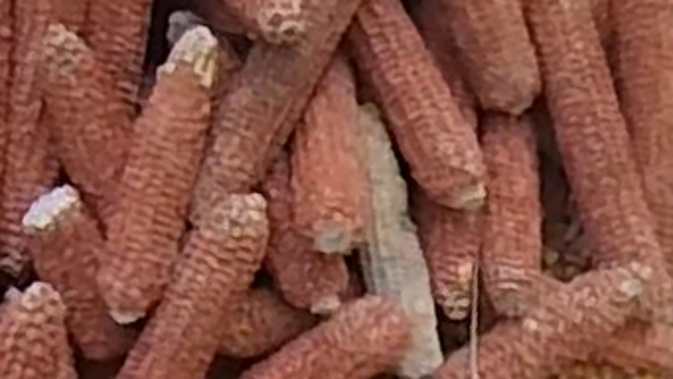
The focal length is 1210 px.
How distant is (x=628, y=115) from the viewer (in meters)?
0.570

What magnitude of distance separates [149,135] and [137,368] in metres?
0.095

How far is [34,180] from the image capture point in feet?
1.657

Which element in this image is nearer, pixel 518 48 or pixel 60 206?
pixel 60 206

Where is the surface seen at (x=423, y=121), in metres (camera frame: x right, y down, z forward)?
(0.038, -0.030, 0.533)

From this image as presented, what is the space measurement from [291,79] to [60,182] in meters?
0.107

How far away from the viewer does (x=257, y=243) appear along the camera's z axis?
0.477 metres

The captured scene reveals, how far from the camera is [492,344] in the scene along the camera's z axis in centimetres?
53.8

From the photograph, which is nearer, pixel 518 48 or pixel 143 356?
pixel 143 356

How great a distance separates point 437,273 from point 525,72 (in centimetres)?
10.1

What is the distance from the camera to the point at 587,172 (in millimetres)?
560

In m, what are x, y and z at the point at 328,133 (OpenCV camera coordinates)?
(-0.003, -0.024, 0.516)

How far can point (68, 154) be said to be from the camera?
1.616 ft

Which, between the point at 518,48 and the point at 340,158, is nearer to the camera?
the point at 340,158

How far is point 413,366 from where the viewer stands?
21.15 inches

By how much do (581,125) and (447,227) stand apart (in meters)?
0.077

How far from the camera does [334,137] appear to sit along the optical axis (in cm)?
51.3

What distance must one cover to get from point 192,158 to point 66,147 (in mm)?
54

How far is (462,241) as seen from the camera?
550 millimetres

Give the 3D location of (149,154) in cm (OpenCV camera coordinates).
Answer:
(-7.5, -1.4, 48.2)

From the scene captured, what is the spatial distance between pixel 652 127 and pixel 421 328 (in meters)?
0.145
